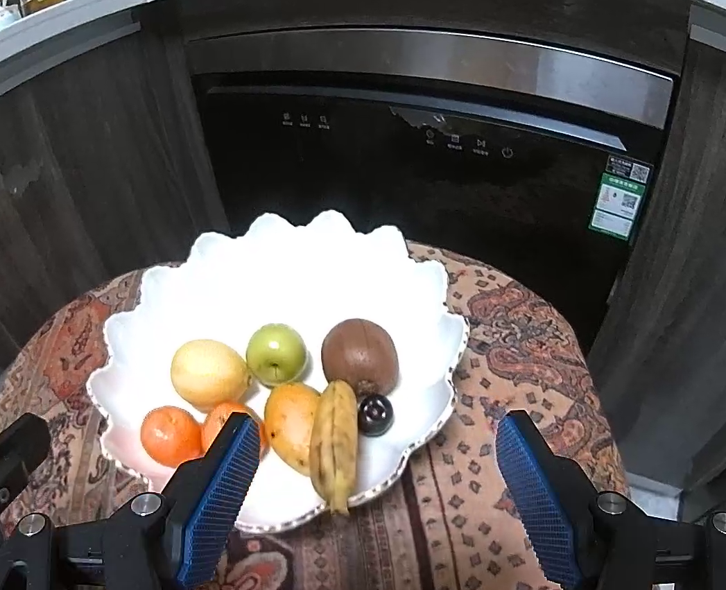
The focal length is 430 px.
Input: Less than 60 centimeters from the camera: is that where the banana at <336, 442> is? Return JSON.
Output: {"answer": true}
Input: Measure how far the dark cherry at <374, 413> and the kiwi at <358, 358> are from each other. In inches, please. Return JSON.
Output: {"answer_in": 1.6}
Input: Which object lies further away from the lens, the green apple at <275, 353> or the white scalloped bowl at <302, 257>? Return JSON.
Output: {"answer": "white scalloped bowl"}
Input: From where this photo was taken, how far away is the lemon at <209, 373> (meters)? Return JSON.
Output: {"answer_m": 0.293}
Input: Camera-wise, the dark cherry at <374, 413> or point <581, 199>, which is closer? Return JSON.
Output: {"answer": "dark cherry at <374, 413>"}
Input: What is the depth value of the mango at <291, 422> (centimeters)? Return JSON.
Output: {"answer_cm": 27.2}
